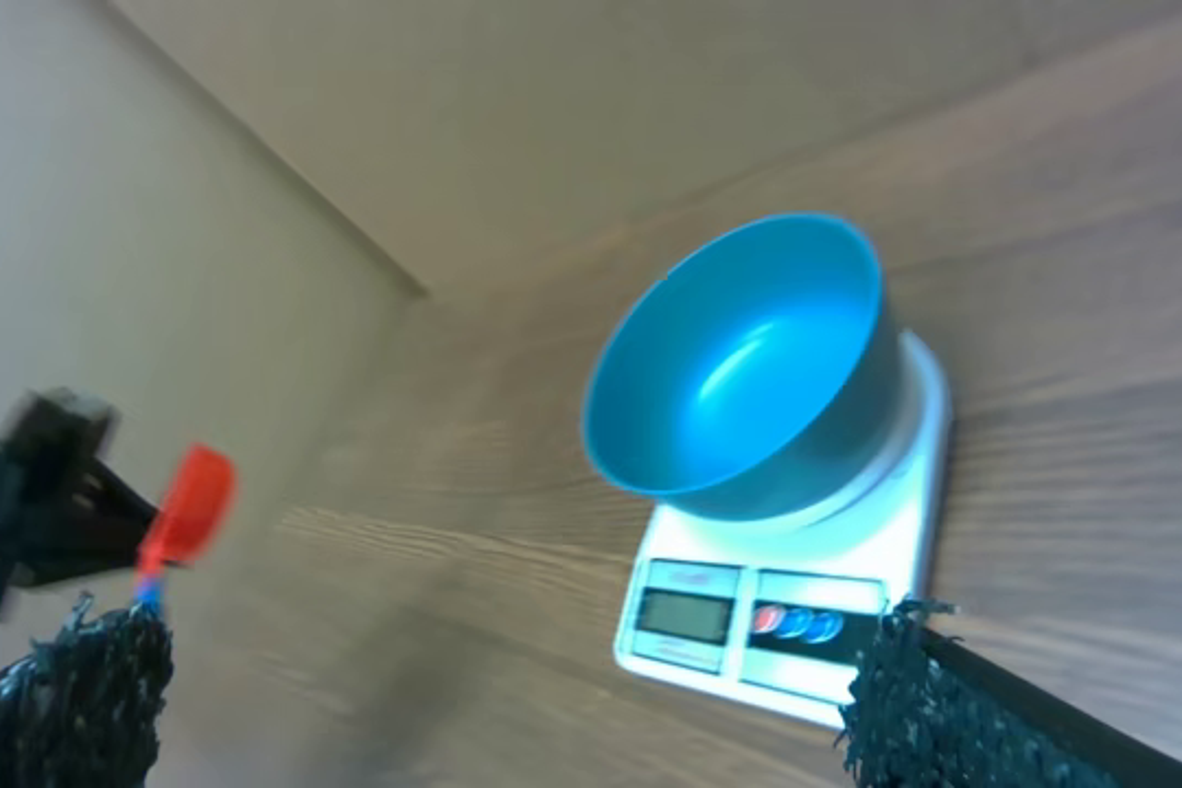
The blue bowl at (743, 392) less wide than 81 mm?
no
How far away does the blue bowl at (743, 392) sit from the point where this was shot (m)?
Looks like 0.411 m.
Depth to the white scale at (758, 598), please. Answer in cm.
That's 34.7 cm.
